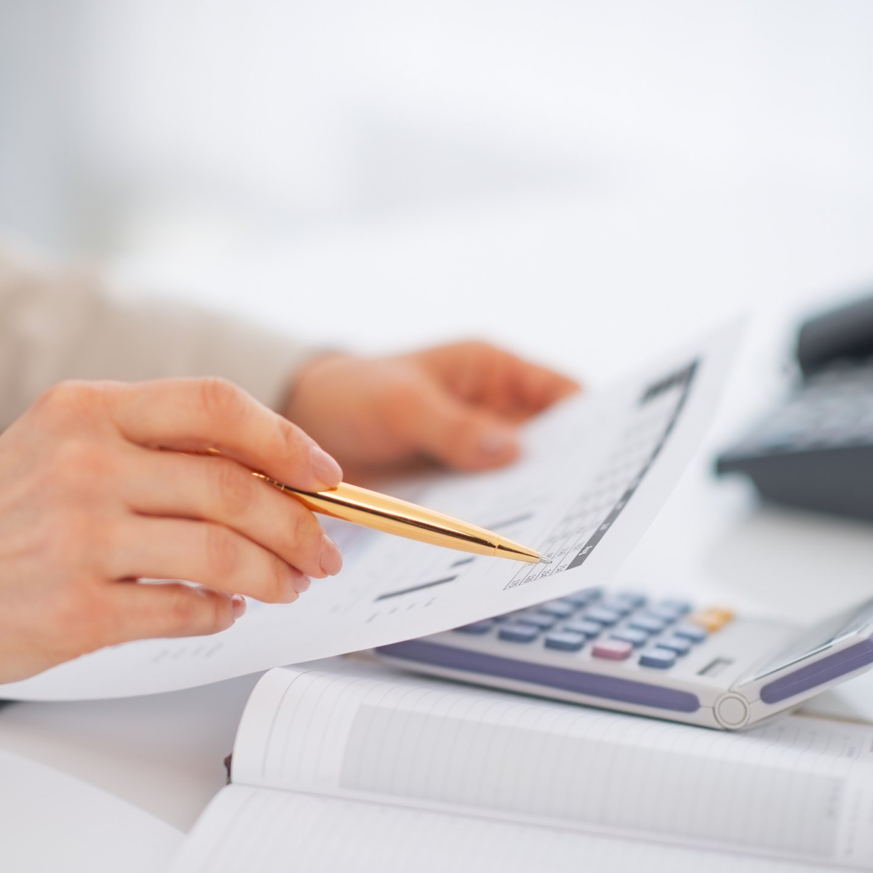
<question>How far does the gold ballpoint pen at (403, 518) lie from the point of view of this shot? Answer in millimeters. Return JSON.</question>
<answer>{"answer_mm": 416}</answer>
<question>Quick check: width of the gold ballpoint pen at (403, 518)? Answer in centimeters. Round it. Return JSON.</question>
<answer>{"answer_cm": 1}</answer>
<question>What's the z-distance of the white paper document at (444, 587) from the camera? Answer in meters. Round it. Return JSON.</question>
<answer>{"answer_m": 0.44}</answer>
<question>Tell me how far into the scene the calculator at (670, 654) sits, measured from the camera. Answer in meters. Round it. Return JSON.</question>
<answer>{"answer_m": 0.44}</answer>
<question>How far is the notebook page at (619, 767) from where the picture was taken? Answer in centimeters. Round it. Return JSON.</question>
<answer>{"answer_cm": 39}</answer>
